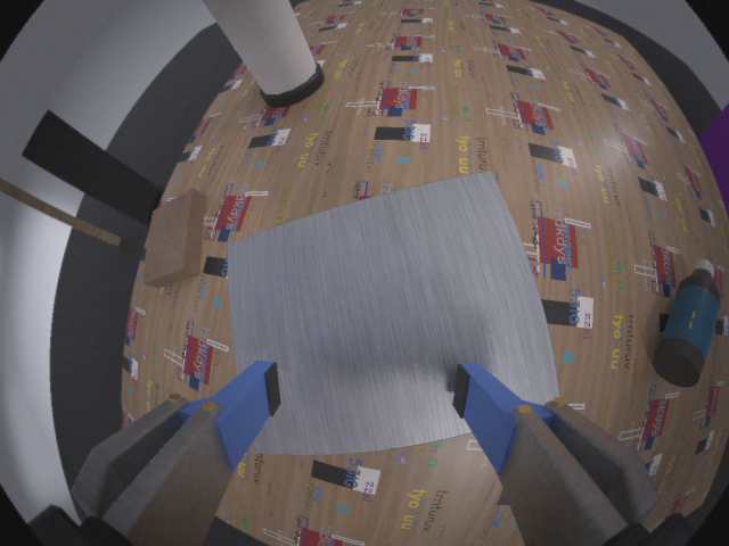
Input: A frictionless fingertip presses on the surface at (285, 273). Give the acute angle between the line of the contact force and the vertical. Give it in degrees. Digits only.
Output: 0
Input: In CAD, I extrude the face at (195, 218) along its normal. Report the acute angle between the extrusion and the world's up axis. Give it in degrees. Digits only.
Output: 90
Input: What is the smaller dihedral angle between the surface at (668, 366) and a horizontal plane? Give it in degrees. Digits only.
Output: 90
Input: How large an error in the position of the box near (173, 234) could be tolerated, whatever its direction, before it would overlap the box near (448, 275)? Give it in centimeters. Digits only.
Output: 7.8
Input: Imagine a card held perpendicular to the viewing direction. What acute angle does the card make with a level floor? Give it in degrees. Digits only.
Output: 18
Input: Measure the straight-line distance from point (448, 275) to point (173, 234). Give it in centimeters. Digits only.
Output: 27.1
